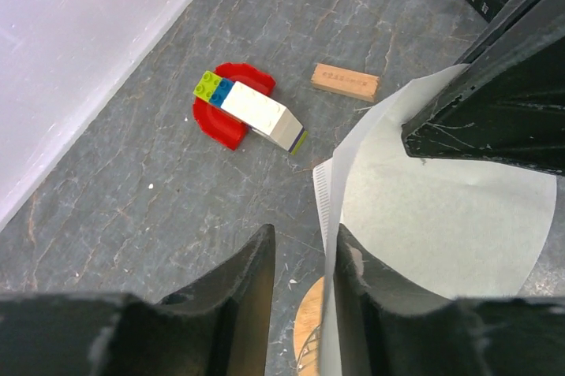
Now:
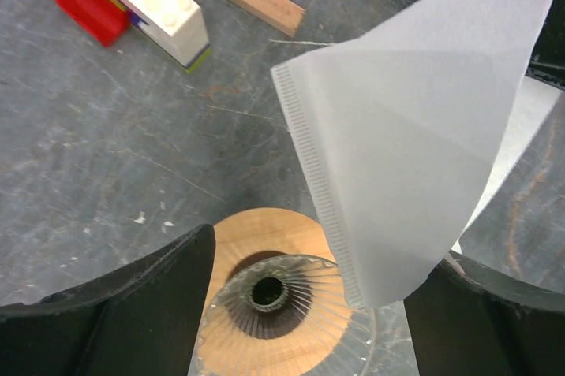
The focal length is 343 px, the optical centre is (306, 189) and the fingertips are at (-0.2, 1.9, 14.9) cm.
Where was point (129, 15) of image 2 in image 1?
[244, 124]
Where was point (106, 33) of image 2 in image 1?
[231, 141]
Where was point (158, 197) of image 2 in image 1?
[282, 260]
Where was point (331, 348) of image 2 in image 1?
out of view
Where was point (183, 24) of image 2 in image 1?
[277, 123]
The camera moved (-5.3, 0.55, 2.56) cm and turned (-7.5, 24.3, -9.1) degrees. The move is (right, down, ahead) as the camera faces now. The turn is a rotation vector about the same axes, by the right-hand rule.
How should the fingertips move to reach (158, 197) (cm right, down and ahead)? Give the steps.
In image 1: (282, 260)
Lens distortion: small
Corrected for the turn = (282, 260) rotated by (7.5, -24.3, 9.1) degrees = (115, 202)
Disparity in x = 115 - 158 = -43 px
Pixels from centre = 115 - 306 = -191 px
Depth = (focal length × move right - pixels from centre × move ahead) / disparity = (343 × (-5.3) - (-191) × 2.56) / (-43) = (-1817.9 - (-488.96)) / (-43) = -1328.94 / (-43) = 30.9 cm
Right of the camera ≈ -13.5 cm
Down from the camera ≈ 0.7 cm
Offset = (right, down, depth) - fingertips = (-13.5, 0.7, 30.9) - (-0.2, 1.9, 14.9) = (-13.3, -1.2, 16.0) cm
If I closed now, would that point be between the fingertips? no
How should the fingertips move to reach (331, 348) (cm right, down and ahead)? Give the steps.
In image 1: out of view, so can't triangulate
Depth by eye ≈ 23.7 cm
Right of the camera = (x - centre x) × depth / focal length = (331 - 306) × 23.7 / 343 = 1.7 cm
Down from the camera = (y - centre y) × depth / focal length = (348 - 189) × 23.7 / 343 = 11.0 cm
Offset = (right, down, depth) - fingertips = (1.7, 11.0, 23.7) - (-0.2, 1.9, 14.9) = (1.9, 9.1, 8.8) cm
If I closed now, would that point be between the fingertips? no
